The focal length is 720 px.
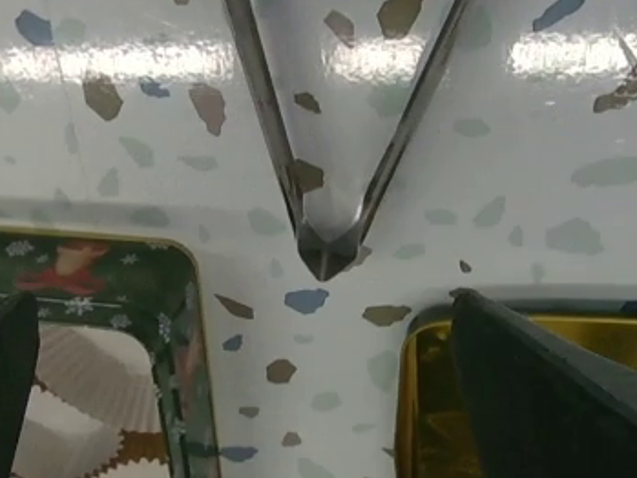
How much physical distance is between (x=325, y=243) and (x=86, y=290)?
9.1 centimetres

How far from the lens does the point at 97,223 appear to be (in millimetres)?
288

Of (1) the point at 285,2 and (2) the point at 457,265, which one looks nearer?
(1) the point at 285,2

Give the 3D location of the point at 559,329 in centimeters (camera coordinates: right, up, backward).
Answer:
(8.9, -3.3, -27.6)

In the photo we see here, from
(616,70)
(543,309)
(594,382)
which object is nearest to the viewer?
(594,382)

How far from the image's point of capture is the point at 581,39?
22.4cm

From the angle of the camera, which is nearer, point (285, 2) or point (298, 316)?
point (285, 2)

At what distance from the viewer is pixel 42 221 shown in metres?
0.291

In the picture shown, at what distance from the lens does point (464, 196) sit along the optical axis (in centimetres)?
25.8

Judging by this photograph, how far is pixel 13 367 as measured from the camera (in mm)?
130

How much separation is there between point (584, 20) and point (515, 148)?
1.79 inches

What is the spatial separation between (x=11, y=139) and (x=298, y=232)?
4.67 inches

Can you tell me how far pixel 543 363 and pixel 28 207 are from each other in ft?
0.781

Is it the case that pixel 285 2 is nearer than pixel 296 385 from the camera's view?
Yes

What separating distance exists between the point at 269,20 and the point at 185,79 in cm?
3.7

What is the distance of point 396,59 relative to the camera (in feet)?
0.771

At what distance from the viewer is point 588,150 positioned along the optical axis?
243 millimetres

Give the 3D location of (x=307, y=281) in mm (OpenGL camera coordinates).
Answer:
(-5, -17, -288)

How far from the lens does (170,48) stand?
9.57 inches

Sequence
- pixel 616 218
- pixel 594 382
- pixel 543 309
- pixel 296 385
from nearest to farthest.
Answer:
pixel 594 382, pixel 616 218, pixel 543 309, pixel 296 385

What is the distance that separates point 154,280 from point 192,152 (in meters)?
0.050

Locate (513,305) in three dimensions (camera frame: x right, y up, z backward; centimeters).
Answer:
(7.3, -2.5, -28.0)

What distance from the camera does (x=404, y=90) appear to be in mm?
240
